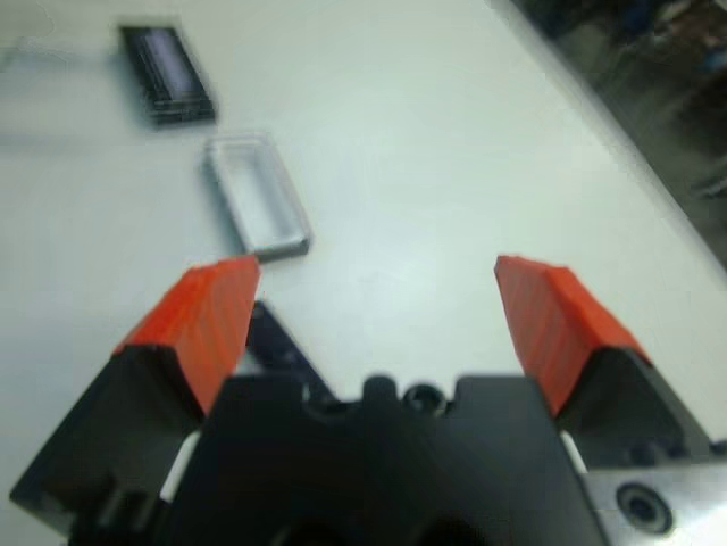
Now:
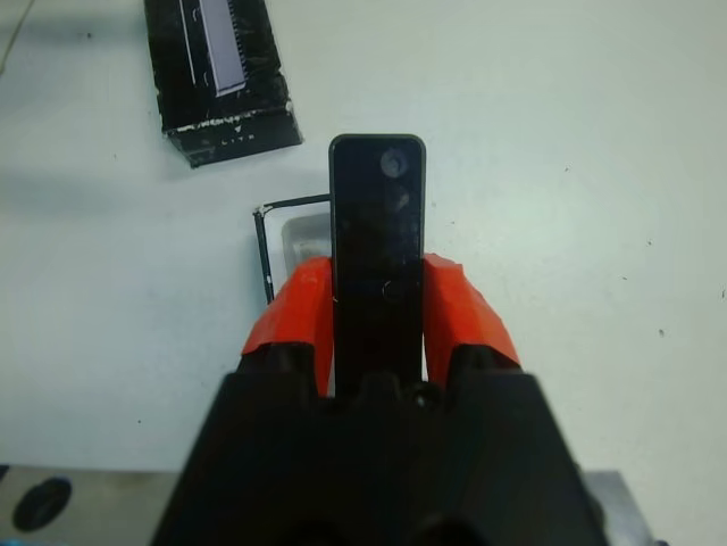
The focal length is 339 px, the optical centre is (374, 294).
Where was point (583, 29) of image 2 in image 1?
[360, 79]
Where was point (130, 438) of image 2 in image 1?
[116, 270]
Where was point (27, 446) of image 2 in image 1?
[28, 285]
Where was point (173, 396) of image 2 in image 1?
[146, 245]
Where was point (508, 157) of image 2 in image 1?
[331, 132]
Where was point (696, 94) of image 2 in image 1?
[419, 110]
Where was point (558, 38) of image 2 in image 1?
[348, 82]
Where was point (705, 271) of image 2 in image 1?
[435, 183]
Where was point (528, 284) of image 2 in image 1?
[352, 188]
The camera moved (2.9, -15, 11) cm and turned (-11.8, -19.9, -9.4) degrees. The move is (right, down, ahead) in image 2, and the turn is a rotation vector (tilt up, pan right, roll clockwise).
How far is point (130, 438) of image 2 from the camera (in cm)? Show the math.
Match in image 1: (116, 270)
Lens distortion: small
Without the rotation = (116, 270) rotated by (11.8, 19.9, 9.4) degrees = (272, 179)
Disparity in y = 179 - 438 = -259 px
Pixels from centre = 179 - 294 = -115 px
Depth = (focal length * move down - pixels from centre * move ahead) / disparity = (339 * (-15) - (-115) * 11) / (-259) = (-5085 - (-1265)) / (-259) = -3820 / (-259) = 14.7 cm
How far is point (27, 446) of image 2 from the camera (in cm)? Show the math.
Match in image 1: (28, 285)
Lens distortion: too large to triangulate
Depth by eye ≈ 14.6 cm
